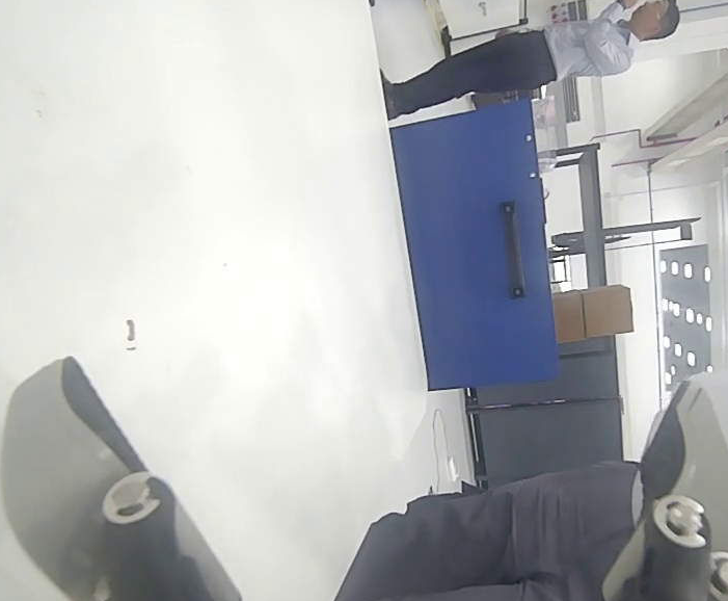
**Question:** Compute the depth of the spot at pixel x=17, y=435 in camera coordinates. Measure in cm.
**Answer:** ~8.6 cm

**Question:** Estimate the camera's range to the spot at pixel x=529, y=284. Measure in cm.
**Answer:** ~70.6 cm

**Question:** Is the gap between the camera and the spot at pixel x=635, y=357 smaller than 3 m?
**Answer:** no

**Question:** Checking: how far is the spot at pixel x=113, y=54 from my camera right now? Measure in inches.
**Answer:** ~8.6 in

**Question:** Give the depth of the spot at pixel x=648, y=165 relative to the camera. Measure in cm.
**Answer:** ~662.1 cm

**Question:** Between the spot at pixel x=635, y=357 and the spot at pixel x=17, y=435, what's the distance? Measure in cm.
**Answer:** ~653.9 cm

